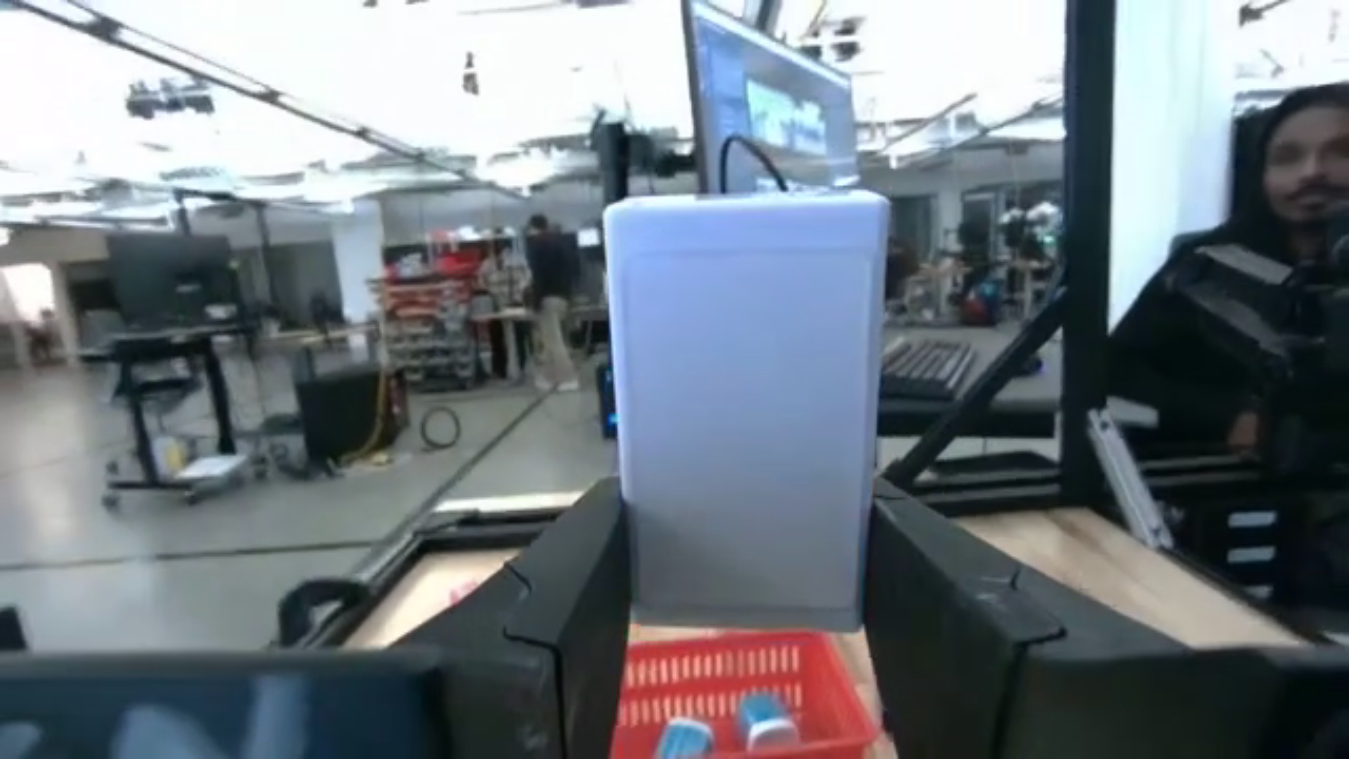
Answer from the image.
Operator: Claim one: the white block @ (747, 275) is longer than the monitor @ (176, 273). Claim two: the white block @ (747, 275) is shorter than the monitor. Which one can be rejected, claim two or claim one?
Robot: claim one
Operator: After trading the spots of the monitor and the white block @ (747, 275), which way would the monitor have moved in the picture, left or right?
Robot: right
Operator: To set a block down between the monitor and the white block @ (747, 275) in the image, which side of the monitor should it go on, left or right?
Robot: right
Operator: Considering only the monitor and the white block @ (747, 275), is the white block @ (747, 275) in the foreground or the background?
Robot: the foreground
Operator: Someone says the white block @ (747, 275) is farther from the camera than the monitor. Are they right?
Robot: no
